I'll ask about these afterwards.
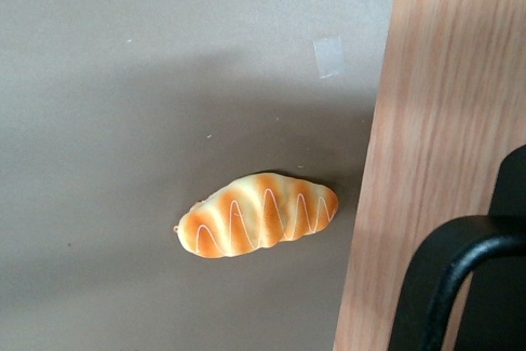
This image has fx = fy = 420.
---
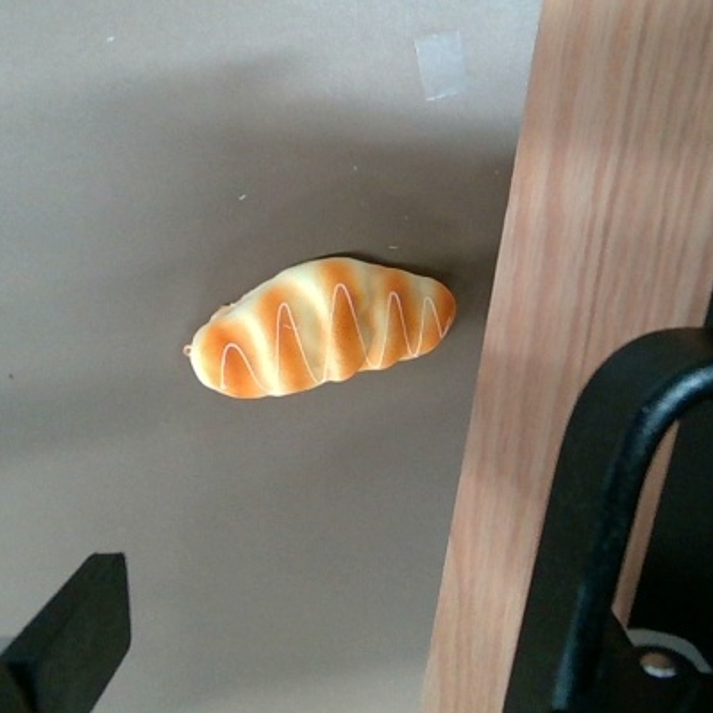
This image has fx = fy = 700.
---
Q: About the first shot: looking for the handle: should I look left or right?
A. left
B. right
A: B.
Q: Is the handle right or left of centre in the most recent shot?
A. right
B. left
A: A.
